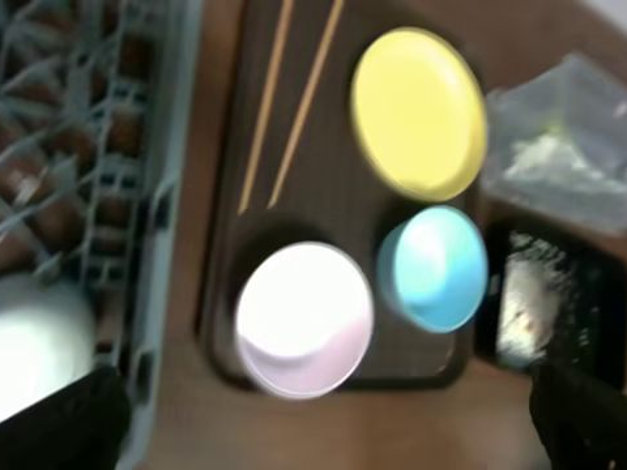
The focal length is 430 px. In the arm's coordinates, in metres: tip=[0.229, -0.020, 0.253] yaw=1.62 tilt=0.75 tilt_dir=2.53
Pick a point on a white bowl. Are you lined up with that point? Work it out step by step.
White bowl: pixel (303, 311)
Spot straight below the gripper: (148, 311)
Gap right in the picture ~ 0.128 m
Gap up in the picture ~ -0.002 m
Picture right, in the arm's axes = (cos(yaw), sin(yaw)) = (cos(1.62), sin(1.62)) = (-0.049, 0.999)
Picture up, in the arm's axes = (-sin(yaw), cos(yaw)) = (-0.999, -0.049)
Move = gap right * picture right + gap up * picture up = 0.128 * (-0.049, 0.999) + (-0.002) * (-0.999, -0.049) = (-0.004, 0.128) m
New position = tip + move = (0.229, -0.020) + (-0.004, 0.128) = (0.225, 0.108) m
Length of the move = sqrt((-0.004)**2 + 0.128**2) = 0.128 m
Lined up (within 0.02 m)? 0.128 >= 0.02, so no
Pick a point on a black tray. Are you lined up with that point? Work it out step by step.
Black tray: pixel (338, 208)
Spot straight below the gripper: (148, 311)
Gap right in the picture ~ 0.168 m
Gap up in the picture ~ 0.095 m
Picture right, in the arm's axes = (cos(yaw), sin(yaw)) = (cos(1.62), sin(1.62)) = (-0.049, 0.999)
Picture up, in the arm's axes = (-sin(yaw), cos(yaw)) = (-0.999, -0.049)
Move = gap right * picture right + gap up * picture up = 0.168 * (-0.049, 0.999) + 0.095 * (-0.999, -0.049) = (-0.103, 0.163) m
New position = tip + move = (0.229, -0.020) + (-0.103, 0.163) = (0.126, 0.143) m
Length of the move = sqrt((-0.103)**2 + 0.163**2) = 0.193 m
Lined up (within 0.02 m)? 0.193 >= 0.02, so no
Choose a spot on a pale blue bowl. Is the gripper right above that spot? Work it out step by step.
Pale blue bowl: pixel (431, 255)
Spot straight below the gripper: (148, 311)
Gap right in the picture ~ 0.282 m
Gap up in the picture ~ 0.054 m
Picture right, in the arm's axes = (cos(yaw), sin(yaw)) = (cos(1.62), sin(1.62)) = (-0.049, 0.999)
Picture up, in the arm's axes = (-sin(yaw), cos(yaw)) = (-0.999, -0.049)
Move = gap right * picture right + gap up * picture up = 0.282 * (-0.049, 0.999) + 0.054 * (-0.999, -0.049) = (-0.068, 0.279) m
New position = tip + move = (0.229, -0.020) + (-0.068, 0.279) = (0.161, 0.259) m
Length of the move = sqrt((-0.068)**2 + 0.279**2) = 0.287 m
Lined up (within 0.02 m)? 0.287 >= 0.02, so no
